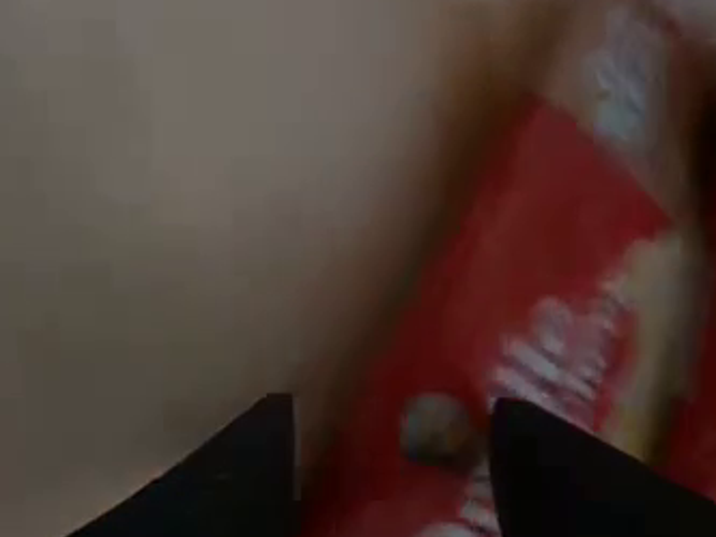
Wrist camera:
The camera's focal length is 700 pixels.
From the lens, point (166,344) is about 97 millimeters away.
Along the camera's viewing axis, point (280,198) is 102 millimeters out.
The range from the camera to point (119,239) is 92 millimeters.
The photo places point (134,359) at a depth of 95 millimeters.
From the lens, point (44,437) is about 91 millimeters away.
The estimated depth of point (545,430) from the camera is 90 millimeters.
Measured from the camera, point (291,86) is 100 millimeters away.
